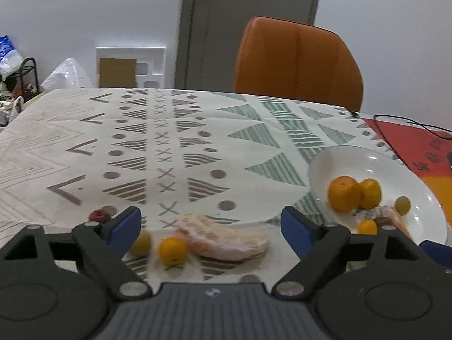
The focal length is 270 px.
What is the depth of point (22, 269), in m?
0.056
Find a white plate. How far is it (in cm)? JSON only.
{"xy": [430, 195], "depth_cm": 27.9}
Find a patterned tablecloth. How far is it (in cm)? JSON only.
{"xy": [157, 141], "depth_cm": 37.4}
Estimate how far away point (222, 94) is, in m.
0.545
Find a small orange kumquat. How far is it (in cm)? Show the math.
Position in the image: (173, 250)
Opposite edges: (157, 251), (188, 251)
Size in pixels = 188 - 157 = 31 px
Actual size ≈ 2.6 cm
Depth = focal length · actual size / size in pixels = 270 · 2.6 / 31 = 22.6 cm
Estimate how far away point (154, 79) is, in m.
1.688
